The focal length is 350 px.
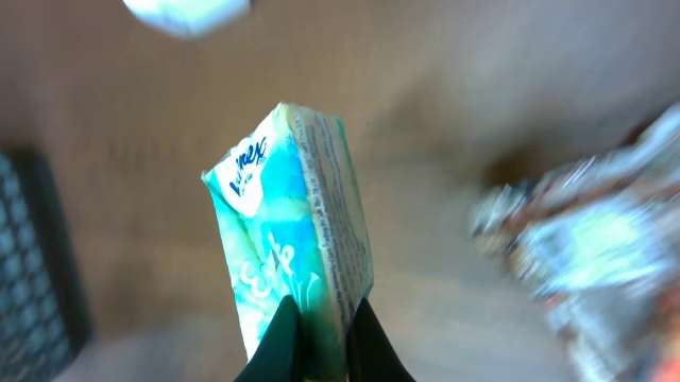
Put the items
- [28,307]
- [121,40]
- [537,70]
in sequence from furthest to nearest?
[28,307] > [121,40] > [537,70]

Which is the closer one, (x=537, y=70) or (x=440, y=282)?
(x=537, y=70)

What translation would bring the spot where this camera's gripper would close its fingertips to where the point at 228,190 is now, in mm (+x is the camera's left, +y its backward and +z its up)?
(33, -10, 35)

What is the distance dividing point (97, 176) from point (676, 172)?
0.558 metres

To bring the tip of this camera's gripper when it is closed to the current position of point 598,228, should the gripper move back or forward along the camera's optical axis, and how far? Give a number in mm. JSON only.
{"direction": "forward", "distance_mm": 78}

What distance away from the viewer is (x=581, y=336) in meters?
0.207

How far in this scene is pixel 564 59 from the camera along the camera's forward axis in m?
0.193

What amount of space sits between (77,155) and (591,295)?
0.576 m

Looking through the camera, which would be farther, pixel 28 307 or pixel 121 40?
pixel 28 307

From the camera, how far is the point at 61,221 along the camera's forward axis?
51.9 cm

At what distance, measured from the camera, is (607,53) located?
18.4 cm

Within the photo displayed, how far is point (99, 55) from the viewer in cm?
39.6

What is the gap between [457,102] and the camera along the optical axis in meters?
0.225

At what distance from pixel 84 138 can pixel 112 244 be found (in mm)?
146

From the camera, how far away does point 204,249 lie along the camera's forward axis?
0.379 metres

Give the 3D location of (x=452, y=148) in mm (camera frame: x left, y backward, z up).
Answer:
(-78, -233, 28)

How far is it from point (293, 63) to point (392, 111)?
0.092m

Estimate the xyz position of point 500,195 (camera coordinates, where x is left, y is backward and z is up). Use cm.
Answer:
(-9.6, -20.2, -0.4)

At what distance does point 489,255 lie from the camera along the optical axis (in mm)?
236

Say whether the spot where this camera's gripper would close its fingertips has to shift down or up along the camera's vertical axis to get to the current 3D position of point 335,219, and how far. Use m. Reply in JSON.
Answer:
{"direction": "up", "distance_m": 0.027}

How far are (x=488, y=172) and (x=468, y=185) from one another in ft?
0.050

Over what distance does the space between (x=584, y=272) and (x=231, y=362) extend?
0.373 meters

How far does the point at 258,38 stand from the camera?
0.942ft

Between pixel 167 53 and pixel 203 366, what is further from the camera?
pixel 203 366

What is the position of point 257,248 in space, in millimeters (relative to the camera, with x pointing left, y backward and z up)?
(23, -98, -17)

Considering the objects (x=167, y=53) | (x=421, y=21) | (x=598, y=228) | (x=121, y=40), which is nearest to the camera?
(x=598, y=228)

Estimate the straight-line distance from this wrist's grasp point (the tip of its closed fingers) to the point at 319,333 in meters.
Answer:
0.016
